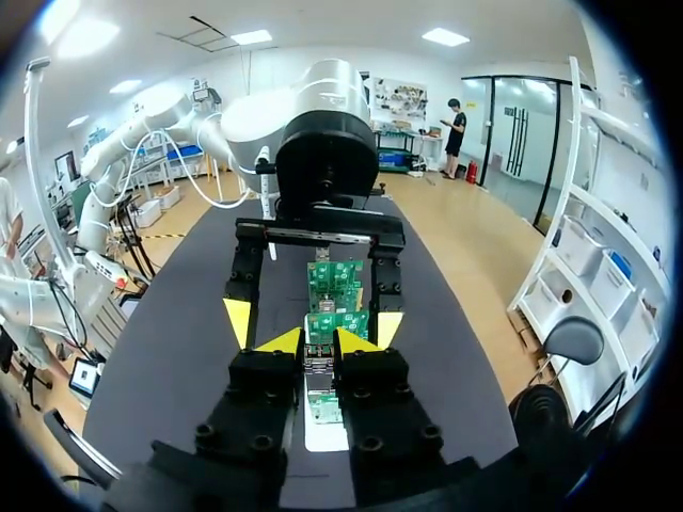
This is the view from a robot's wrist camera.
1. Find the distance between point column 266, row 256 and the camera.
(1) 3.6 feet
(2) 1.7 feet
2
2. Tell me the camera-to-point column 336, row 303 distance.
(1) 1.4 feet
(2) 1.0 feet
2
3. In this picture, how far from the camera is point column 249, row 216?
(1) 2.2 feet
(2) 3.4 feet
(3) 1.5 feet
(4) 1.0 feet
1
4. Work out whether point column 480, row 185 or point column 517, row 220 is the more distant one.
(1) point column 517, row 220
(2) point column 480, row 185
2
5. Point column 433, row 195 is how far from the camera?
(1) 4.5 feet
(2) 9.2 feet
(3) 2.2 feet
2
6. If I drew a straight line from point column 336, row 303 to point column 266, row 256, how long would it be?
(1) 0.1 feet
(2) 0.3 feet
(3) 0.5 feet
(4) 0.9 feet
4
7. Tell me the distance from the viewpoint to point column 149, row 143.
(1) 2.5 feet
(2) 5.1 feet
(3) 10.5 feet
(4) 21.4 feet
3
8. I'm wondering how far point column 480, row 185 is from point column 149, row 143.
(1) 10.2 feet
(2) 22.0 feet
2
